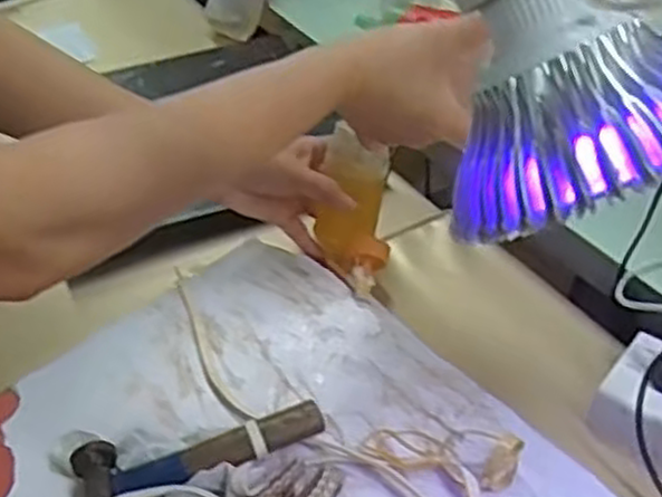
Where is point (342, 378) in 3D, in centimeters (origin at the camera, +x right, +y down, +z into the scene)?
(0.8, 9.3, 58.6)

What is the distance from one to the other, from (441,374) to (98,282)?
0.973 ft

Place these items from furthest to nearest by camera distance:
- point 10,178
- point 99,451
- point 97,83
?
point 97,83
point 99,451
point 10,178

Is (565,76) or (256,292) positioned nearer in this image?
(565,76)

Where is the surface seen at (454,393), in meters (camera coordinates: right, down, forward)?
(0.086, 0.101, 0.571)

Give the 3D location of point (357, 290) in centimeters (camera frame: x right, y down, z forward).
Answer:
(2.1, 3.3, 63.6)

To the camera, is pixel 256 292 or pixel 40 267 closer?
pixel 40 267

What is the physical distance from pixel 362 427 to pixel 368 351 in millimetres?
65

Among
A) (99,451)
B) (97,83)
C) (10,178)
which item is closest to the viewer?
(10,178)

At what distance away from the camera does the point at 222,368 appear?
1.948ft

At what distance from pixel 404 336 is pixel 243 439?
0.504ft

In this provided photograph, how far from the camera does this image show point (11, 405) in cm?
57.2

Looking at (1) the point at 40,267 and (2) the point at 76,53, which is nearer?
(1) the point at 40,267

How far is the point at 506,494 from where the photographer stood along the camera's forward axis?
0.510 m

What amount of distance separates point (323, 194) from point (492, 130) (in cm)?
41.1

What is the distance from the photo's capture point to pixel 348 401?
1.877ft

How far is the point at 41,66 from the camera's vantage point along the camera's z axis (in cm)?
61.9

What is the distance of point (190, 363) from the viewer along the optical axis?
0.598 meters

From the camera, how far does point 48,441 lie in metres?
0.546

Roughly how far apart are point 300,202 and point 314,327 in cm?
12.0

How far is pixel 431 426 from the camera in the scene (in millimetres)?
555

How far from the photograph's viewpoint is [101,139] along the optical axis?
37.2 cm

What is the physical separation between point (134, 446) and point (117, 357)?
94 millimetres
